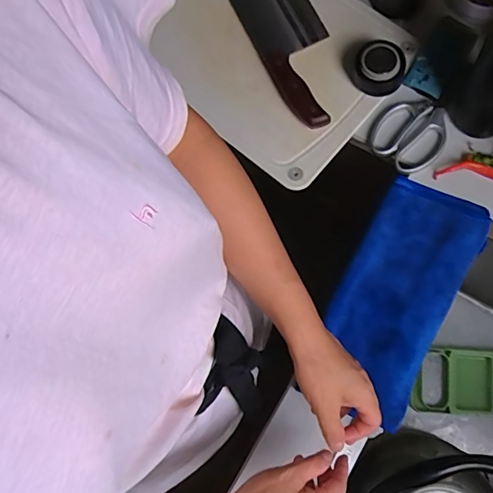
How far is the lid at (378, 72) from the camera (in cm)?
61.3
